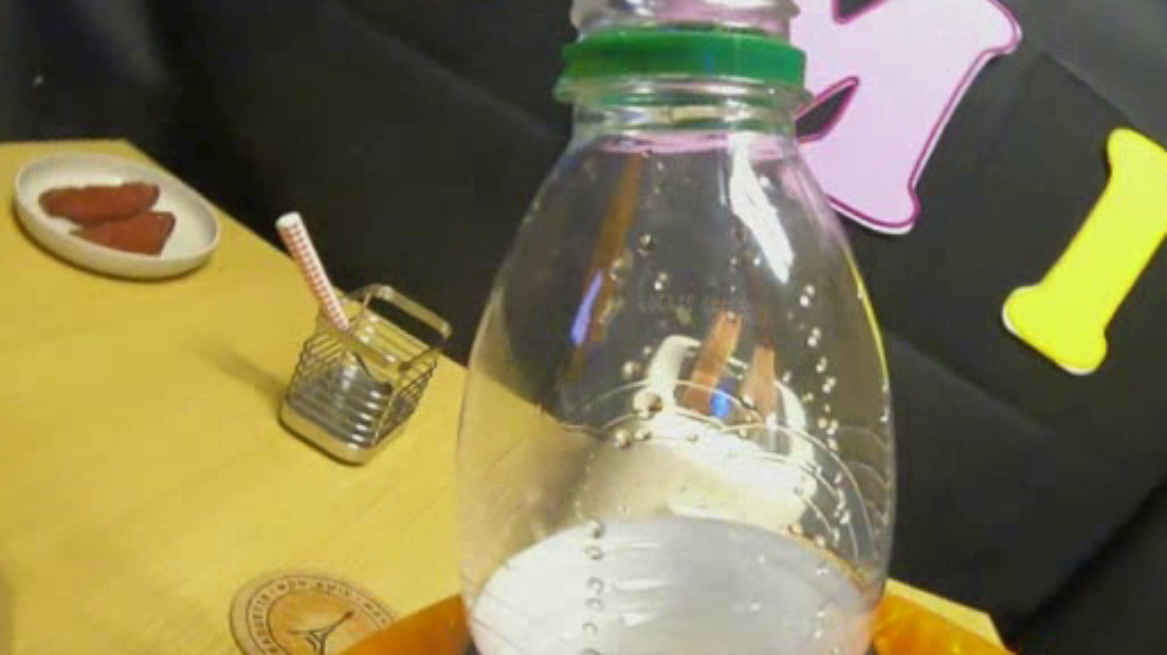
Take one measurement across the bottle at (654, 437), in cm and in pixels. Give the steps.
True size ≈ 5.7 cm
Edges: (460, 437), (890, 437)
Size in pixels = 890 - 460 = 430 px
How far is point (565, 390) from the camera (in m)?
0.088
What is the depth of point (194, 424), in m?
0.397
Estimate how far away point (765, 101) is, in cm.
9.2
